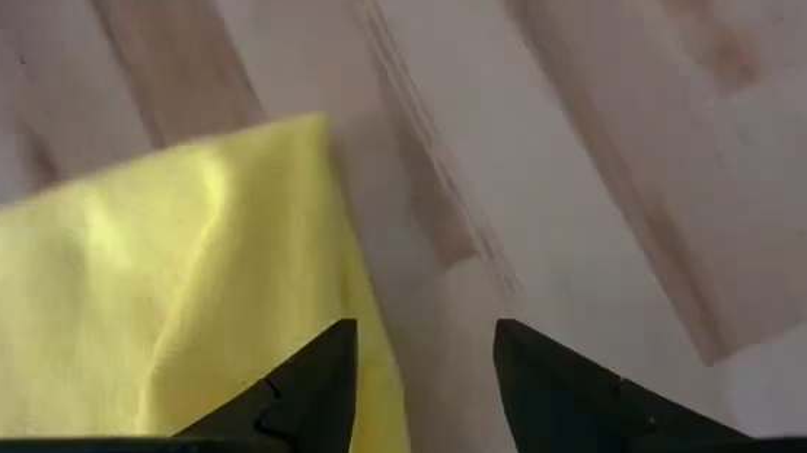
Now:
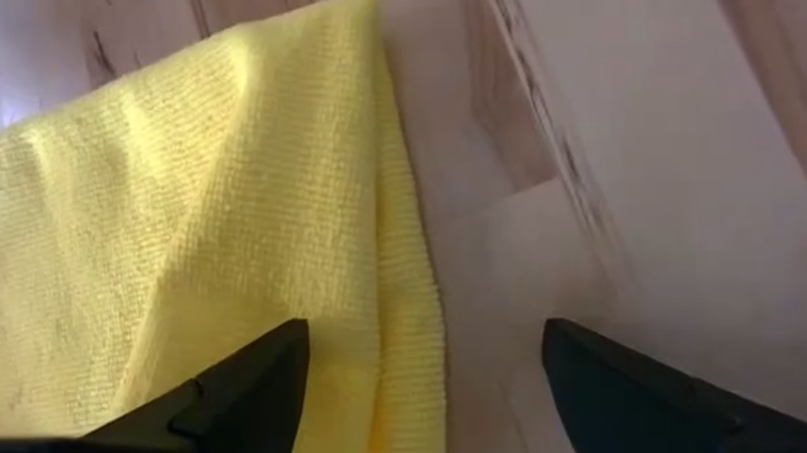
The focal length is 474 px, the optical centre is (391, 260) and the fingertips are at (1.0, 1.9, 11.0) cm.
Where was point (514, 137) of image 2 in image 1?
[441, 226]
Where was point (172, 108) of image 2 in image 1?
[138, 212]
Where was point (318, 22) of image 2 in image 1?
[280, 141]
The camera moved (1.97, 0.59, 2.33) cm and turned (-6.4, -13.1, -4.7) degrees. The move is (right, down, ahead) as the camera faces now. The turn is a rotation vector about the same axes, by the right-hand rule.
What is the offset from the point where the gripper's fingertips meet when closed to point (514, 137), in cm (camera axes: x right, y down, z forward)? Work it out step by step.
Match in image 1: (441, 226)
Lens distortion: small
With the camera's turn undone = (441, 226) rotated by (6.4, 13.1, 4.7) degrees = (562, 178)
Parallax in x = 562 - 514 = 48 px
Pixels from centre = 562 - 391 = 171 px
Depth = (focal length · move right - pixels from centre · move ahead) / parallax = (474 · 1.97 - 171 · 2.33) / 48 = (933.78 - 398.43) / 48 = 535.35 / 48 = 11.2 cm
Right of the camera = (x - centre x) · depth / focal length = (514 - 391) · 11.2 / 474 = 2.9 cm
Down from the camera = (y - centre y) · depth / focal length = (137 - 260) · 11.2 / 474 = -2.9 cm
From the fingertips = (right, down, depth) - fingertips = (2.9, -2.9, 11.2) - (1.0, 1.9, 11.0) = (1.9, -4.8, 0.2) cm
Between the fingers? no
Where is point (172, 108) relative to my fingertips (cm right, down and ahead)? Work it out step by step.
Match in image 1: (138, 212)
Lens distortion: small
With the camera's turn undone = (138, 212) rotated by (6.4, 13.1, 4.7) degrees = (267, 149)
Parallax in x = 267 - 172 = 95 px
Pixels from centre = 267 - 391 = -124 px
Depth = (focal length · move right - pixels from centre · move ahead) / parallax = (474 · 1.97 - (-124) · 2.33) / 95 = (933.78 - (-288.92)) / 95 = 1222.7 / 95 = 12.9 cm
Right of the camera = (x - centre x) · depth / focal length = (172 - 391) · 12.9 / 474 = -6.0 cm
Down from the camera = (y - centre y) · depth / focal length = (108 - 260) · 12.9 / 474 = -4.1 cm
From the fingertips = (right, down, depth) - fingertips = (-6.0, -4.1, 12.9) - (1.0, 1.9, 11.0) = (-7.0, -6.0, 1.9) cm
Between the fingers? no
